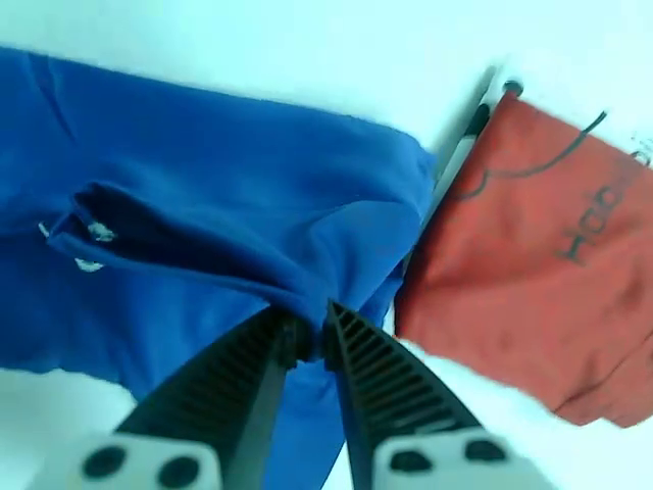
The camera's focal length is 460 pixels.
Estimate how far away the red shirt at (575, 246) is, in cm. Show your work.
Physical size ≈ 13.8 cm
Edge pixels: (508, 385), (622, 151)
Size in the image = √((622 - 508)² + (385 - 151)²) = 260 px
Distance from the camera = focal length · physical size / size in the image = 460 · 13.8 / 260 = 24.4 cm
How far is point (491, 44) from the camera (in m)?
0.267
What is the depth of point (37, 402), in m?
0.259
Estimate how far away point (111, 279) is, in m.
0.224
